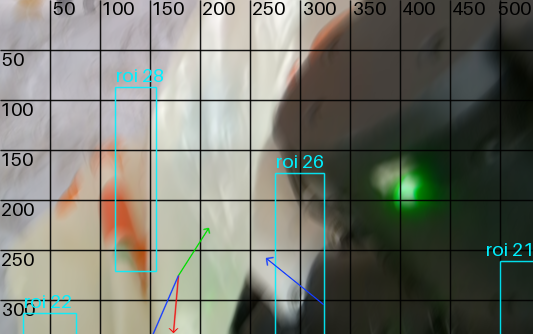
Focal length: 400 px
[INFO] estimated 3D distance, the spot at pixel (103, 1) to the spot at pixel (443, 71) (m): 0.626
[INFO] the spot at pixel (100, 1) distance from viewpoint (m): 0.582
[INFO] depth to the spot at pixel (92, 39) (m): 0.486
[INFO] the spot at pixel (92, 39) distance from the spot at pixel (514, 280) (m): 0.511
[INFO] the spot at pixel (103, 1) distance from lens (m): 0.584
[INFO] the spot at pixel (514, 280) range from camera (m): 0.091
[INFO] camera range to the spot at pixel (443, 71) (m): 0.074
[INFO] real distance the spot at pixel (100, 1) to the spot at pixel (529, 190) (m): 0.635
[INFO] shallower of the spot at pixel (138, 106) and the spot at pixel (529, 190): spot at pixel (529, 190)
